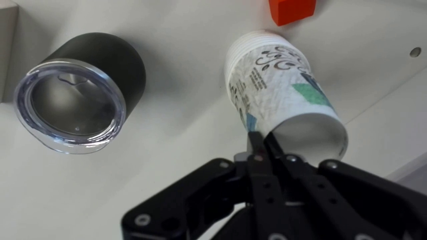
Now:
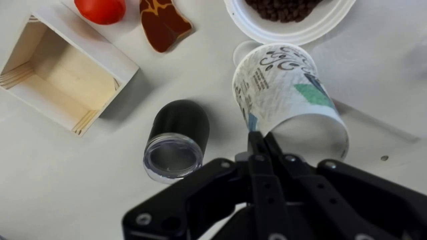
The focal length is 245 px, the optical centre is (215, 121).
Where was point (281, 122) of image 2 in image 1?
moved
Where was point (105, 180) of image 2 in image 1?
[57, 192]
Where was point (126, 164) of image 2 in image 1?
[72, 161]
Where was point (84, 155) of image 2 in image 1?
[14, 163]
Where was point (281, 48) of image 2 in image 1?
moved
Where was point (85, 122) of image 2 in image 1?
out of view
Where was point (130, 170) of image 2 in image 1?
[81, 169]
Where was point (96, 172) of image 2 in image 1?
[41, 183]
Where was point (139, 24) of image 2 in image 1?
out of view
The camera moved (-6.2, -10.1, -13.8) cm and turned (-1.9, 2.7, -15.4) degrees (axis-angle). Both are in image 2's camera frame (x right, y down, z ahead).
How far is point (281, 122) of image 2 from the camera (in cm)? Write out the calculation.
Same point in image 1: it moved, so can't triangulate
Depth by eye ≈ 16.2 cm
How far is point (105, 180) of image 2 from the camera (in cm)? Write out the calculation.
Same point in image 1: (57, 192)
Lens distortion: small
Corrected for the turn = (57, 192) rotated by (1.9, -2.7, 15.4) degrees = (29, 139)
Shift in x = 29 − 105 = -76 px
Pixels from centre = 29 − 215 = -186 px
Depth = (focal length × move right − pixels from centre × move ahead) / shift = (245 × (-6.2) − (-186) × (-13.8)) / (-76) = (-1519 − 2566.8) / (-76) = -4085.8 / (-76) = 53.8 cm
